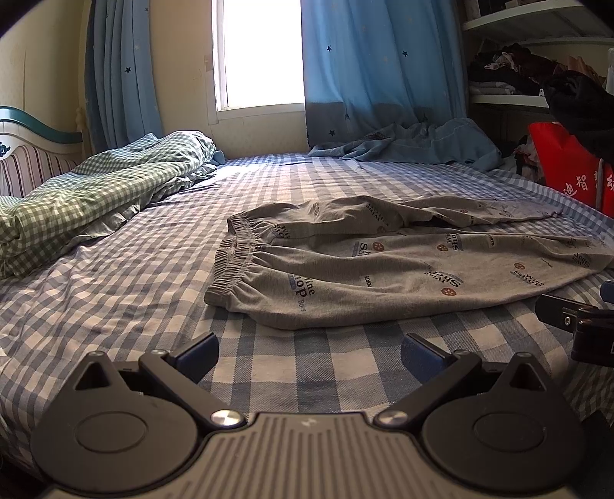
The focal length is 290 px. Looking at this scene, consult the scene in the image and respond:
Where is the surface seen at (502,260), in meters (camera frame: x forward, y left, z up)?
(0.329, -0.264, 0.006)

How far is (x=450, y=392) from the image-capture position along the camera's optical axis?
6.9 cm

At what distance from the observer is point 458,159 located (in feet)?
3.72

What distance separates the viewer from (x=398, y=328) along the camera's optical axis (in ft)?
0.77

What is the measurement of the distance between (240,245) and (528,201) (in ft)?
2.52

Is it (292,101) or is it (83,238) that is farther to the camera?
(292,101)

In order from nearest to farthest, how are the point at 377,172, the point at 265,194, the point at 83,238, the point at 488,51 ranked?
the point at 83,238 < the point at 265,194 < the point at 377,172 < the point at 488,51

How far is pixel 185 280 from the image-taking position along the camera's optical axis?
13.02 inches

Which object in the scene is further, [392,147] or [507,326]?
[392,147]

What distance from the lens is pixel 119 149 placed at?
89.9 cm

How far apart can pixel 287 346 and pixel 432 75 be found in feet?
5.58

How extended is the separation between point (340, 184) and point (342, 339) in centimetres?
57.7

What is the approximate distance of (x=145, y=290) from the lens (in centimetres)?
31.3

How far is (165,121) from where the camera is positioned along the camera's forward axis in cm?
129.6

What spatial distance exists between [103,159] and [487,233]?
123.0 cm

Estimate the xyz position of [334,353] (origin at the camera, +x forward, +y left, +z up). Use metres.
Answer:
(0.216, -0.019, -0.070)

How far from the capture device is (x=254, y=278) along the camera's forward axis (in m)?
0.28

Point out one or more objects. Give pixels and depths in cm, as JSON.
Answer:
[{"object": "blue-checked bed", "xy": [114, 291], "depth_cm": 31.5}]
